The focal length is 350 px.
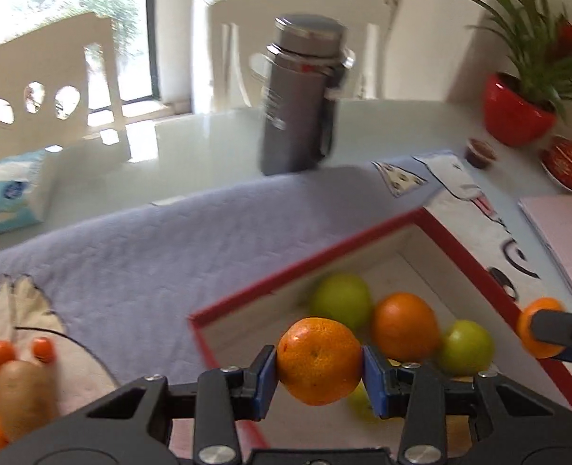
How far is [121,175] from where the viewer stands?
401mm

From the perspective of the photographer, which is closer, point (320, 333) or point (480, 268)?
point (320, 333)

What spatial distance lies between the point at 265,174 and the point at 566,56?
53.4 cm

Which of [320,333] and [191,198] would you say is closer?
[320,333]

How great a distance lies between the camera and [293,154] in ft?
1.254

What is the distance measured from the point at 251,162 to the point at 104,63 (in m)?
0.306

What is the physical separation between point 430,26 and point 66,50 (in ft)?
2.232

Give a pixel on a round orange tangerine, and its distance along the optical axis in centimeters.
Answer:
[319,360], 11.9 centimeters

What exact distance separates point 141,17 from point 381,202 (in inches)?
65.35

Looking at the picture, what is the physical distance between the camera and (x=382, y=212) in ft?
1.189

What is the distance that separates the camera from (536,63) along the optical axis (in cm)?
42.8

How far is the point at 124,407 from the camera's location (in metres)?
0.078

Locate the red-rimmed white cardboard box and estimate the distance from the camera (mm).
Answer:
[306,263], 243 mm

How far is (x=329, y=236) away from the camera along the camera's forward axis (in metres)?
0.335

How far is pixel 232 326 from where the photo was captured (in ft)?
0.797

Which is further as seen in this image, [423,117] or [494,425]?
[423,117]

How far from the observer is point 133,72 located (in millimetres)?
1618

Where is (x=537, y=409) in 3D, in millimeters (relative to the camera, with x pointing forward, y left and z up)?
(63, -62, -43)

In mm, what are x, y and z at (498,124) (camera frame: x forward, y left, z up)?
(551, -388, 213)
